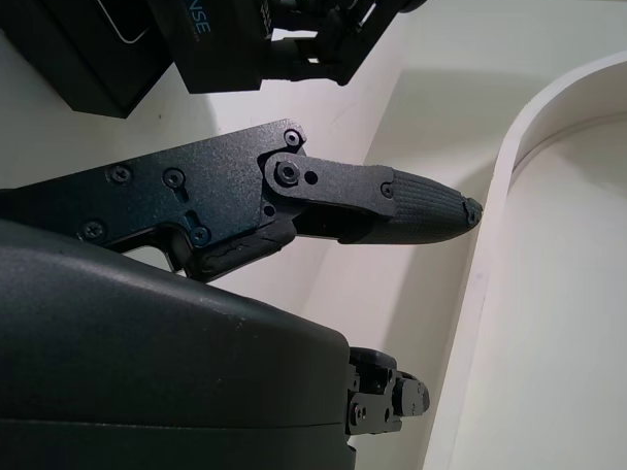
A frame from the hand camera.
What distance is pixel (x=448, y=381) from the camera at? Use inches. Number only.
25
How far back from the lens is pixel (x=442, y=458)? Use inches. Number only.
23
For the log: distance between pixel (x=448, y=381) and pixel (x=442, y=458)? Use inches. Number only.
4
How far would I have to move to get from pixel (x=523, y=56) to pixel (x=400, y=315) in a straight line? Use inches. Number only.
29
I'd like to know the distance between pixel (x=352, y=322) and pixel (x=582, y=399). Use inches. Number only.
16
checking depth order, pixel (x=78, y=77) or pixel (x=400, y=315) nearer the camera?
pixel (x=78, y=77)
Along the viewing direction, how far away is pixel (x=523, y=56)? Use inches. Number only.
39
